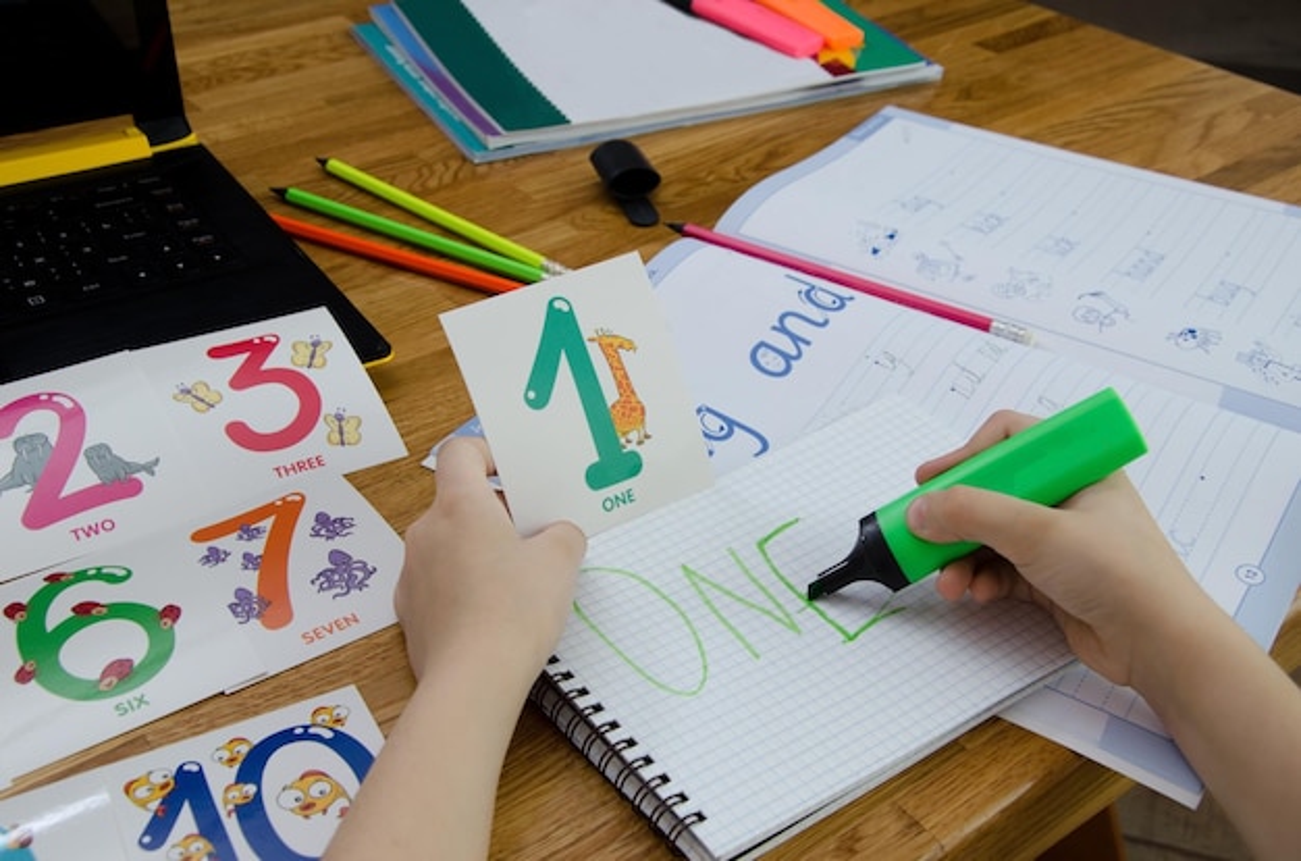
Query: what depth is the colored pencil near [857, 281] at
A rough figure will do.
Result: Approx. 87 centimeters
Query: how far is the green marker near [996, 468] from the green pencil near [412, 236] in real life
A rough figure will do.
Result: Approx. 32 centimeters
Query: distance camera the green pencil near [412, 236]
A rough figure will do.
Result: Approx. 90 centimeters
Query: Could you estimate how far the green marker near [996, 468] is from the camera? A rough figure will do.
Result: Approx. 70 centimeters
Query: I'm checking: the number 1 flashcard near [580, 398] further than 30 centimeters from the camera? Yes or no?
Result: Yes
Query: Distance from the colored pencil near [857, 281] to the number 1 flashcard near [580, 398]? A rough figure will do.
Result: Approx. 20 centimeters
